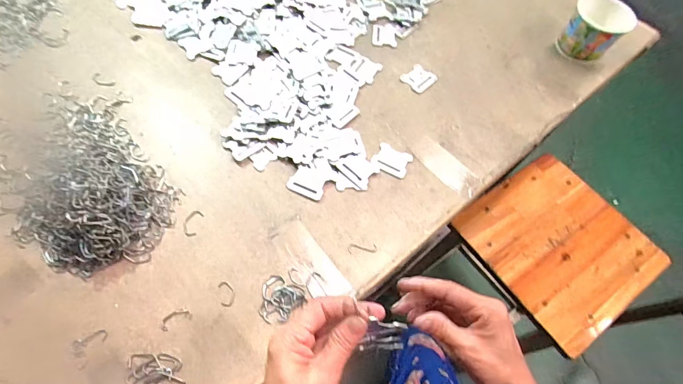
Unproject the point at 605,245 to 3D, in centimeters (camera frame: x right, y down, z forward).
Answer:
(48.0, 9.8, 68.1)

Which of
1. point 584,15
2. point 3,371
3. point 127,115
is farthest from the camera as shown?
point 584,15

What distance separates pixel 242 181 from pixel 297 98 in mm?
158

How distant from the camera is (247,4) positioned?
0.64m

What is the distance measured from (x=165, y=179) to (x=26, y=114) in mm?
252

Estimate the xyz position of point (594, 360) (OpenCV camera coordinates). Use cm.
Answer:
(81.0, 54.2, 119.1)

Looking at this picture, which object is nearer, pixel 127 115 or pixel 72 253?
pixel 72 253

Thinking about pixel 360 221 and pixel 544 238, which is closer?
pixel 360 221

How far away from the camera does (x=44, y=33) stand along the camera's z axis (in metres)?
0.60

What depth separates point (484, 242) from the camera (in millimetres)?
667

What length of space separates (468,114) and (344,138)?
21.6 cm

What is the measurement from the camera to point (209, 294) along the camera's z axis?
426 mm

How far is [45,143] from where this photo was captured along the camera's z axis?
49.8 centimetres

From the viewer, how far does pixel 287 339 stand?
0.26m

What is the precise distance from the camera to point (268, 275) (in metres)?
0.44

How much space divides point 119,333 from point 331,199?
30.5 centimetres

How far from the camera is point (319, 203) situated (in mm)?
498

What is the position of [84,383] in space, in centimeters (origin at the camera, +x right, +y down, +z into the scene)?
(-27.9, 20.8, 36.9)

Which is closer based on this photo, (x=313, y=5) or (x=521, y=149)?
(x=521, y=149)

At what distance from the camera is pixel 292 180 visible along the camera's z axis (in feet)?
1.67

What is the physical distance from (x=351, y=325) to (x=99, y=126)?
491mm

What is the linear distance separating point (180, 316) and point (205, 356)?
2.17 inches

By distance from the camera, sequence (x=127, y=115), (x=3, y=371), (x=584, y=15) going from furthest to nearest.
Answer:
1. (x=584, y=15)
2. (x=127, y=115)
3. (x=3, y=371)
